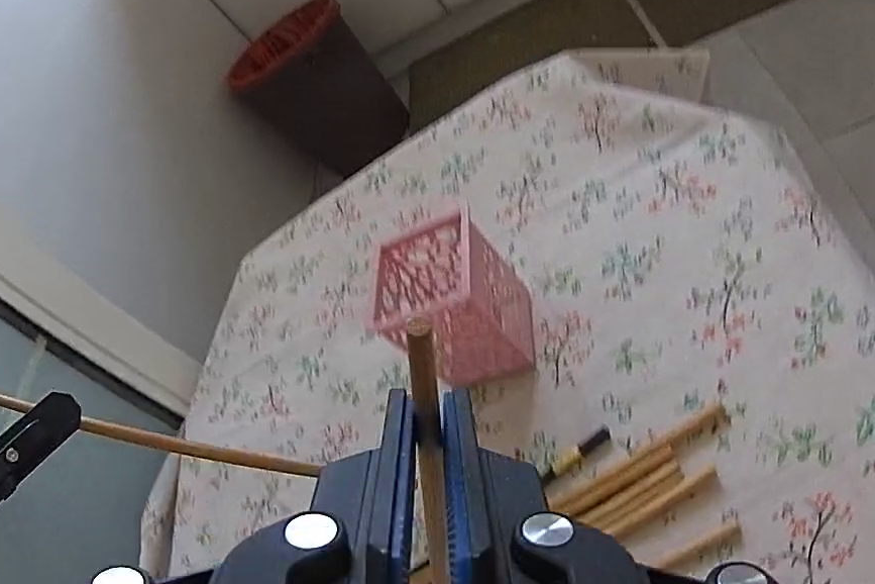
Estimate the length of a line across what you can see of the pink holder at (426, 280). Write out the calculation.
Physical size ~ 11.8 cm
Edge pixels: (411, 230), (484, 380)
Size in the image = sqrt((484 - 411)**2 + (380 - 230)**2) = 167 px
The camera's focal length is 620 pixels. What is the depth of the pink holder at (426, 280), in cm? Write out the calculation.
Distance from the camera = focal length * physical size / size in the image = 620 * 11.8 / 167 = 43.8 cm
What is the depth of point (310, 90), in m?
1.09
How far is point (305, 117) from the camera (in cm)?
114.2
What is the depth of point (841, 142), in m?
0.67
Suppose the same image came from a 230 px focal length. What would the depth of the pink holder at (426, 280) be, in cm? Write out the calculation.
Distance from the camera = focal length * physical size / size in the image = 230 * 11.8 / 167 = 16.3 cm
